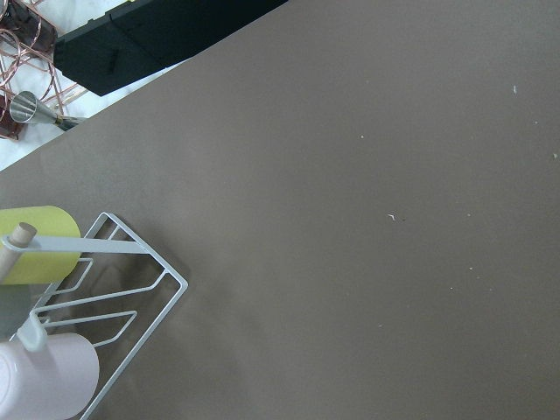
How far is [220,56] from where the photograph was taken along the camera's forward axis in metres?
0.46

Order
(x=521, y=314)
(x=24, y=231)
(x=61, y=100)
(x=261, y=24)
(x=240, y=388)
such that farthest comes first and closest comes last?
(x=61, y=100)
(x=261, y=24)
(x=240, y=388)
(x=521, y=314)
(x=24, y=231)

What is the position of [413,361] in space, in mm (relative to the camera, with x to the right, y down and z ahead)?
(124, 139, 378)

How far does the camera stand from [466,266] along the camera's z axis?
0.38 m

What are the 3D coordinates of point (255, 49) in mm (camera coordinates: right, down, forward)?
(-27, -181, 451)

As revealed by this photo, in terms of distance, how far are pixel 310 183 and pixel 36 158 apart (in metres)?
0.35

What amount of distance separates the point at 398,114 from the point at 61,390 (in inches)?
15.36

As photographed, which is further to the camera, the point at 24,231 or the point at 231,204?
the point at 231,204

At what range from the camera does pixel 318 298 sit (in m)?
0.41

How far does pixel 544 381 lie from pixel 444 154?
0.720 feet

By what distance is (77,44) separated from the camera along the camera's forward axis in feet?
1.52

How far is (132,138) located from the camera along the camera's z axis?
18.78 inches

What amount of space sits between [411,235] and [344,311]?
0.321 feet

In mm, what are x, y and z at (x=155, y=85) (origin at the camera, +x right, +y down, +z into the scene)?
(-147, -149, 477)

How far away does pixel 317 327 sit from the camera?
403 millimetres

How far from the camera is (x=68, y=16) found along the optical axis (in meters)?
0.65

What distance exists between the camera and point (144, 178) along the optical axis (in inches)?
18.41

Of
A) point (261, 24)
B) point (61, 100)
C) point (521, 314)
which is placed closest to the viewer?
point (521, 314)

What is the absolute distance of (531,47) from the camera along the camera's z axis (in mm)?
383

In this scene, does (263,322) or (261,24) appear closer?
(263,322)

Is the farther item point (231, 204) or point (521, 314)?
point (231, 204)

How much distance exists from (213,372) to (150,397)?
0.260 ft

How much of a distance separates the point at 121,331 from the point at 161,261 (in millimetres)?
89
